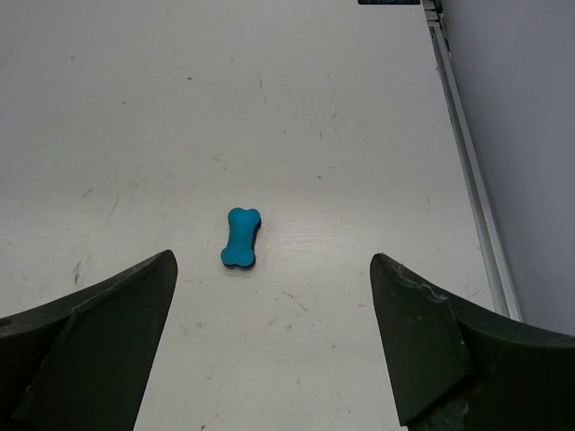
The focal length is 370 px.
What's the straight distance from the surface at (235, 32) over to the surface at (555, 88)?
0.469m
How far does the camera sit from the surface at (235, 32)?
0.612m
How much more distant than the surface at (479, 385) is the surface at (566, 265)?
0.299m
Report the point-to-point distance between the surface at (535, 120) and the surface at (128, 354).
0.472m
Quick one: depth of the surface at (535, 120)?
0.411m
